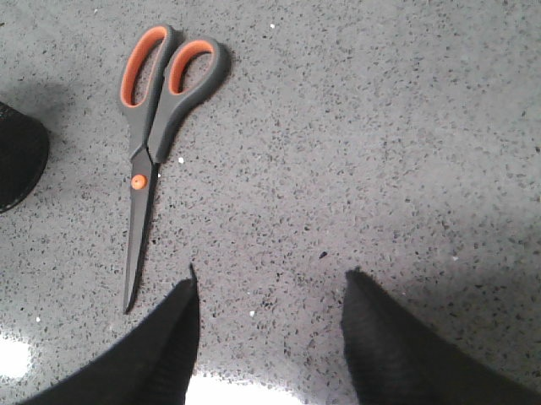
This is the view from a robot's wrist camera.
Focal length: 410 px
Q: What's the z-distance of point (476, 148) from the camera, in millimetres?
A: 218 millimetres
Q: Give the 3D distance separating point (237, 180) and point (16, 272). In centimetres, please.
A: 16.5 centimetres
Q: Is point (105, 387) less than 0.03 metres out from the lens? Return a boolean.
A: False
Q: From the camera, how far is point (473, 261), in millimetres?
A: 200 millimetres
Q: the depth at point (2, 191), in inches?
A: 11.4 inches
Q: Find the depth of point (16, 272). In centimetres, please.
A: 28.1 centimetres
